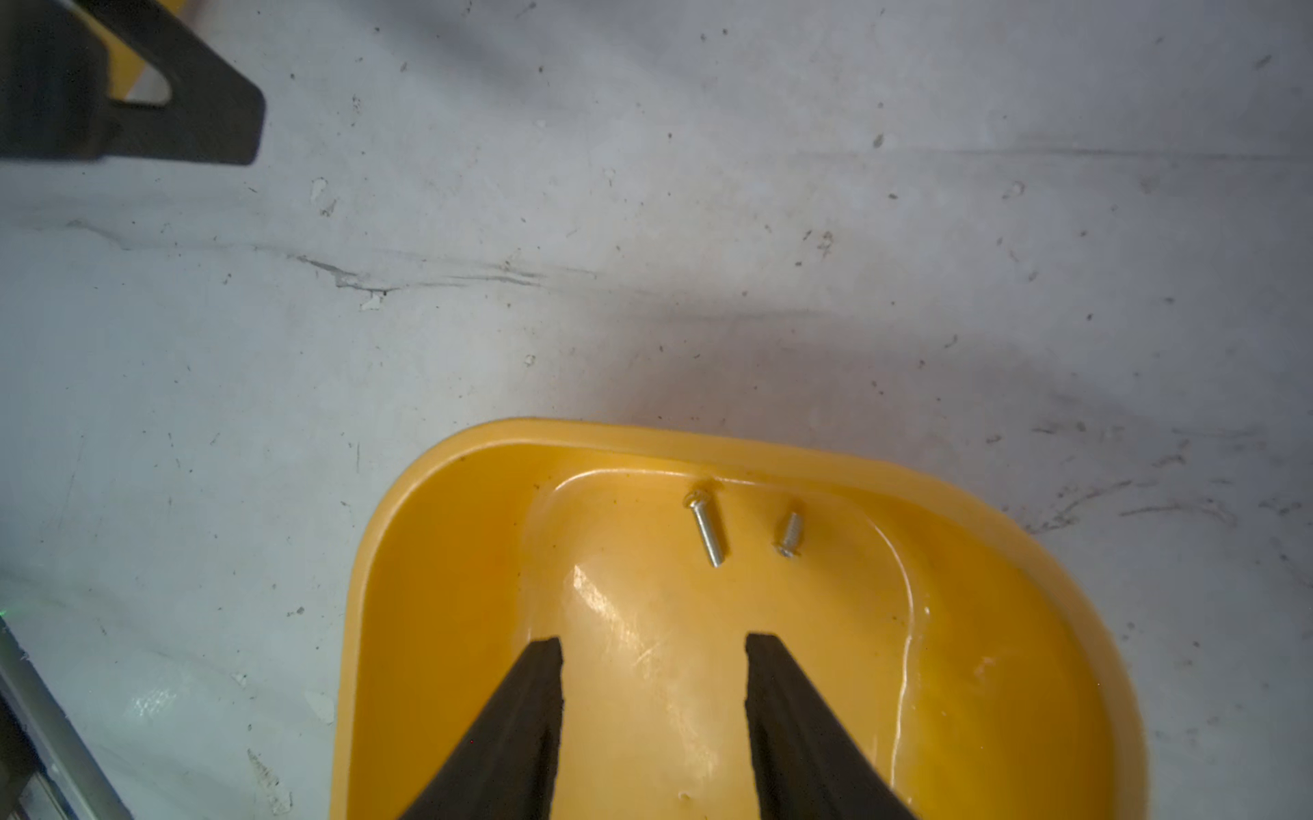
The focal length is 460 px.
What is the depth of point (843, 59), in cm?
14.9
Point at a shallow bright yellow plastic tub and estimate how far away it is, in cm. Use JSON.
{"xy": [531, 534], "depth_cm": 17.1}
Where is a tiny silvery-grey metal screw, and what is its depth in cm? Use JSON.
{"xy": [699, 502], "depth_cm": 15.5}
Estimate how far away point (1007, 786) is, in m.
0.10
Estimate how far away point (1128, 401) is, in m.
0.13
